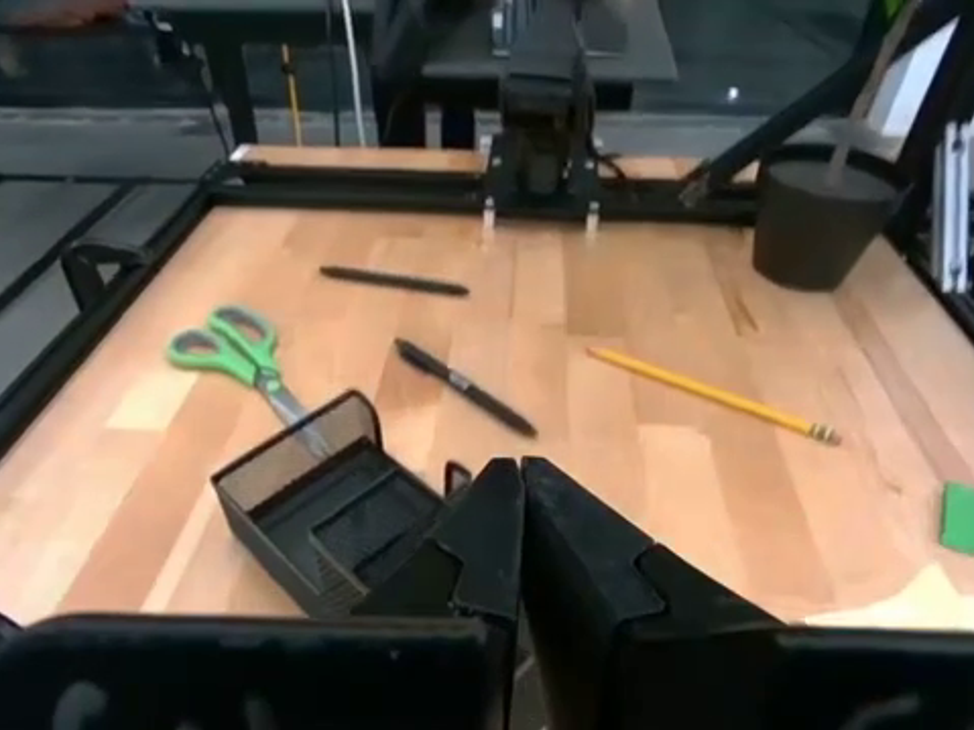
How much lateral travel brings the tool tip in line with the yellow pencil?
Options: 24.1 cm right | 24.1 cm left
24.1 cm right
After going 80 cm forward, am I still short of the yellow pencil?
Options: No | Yes
No
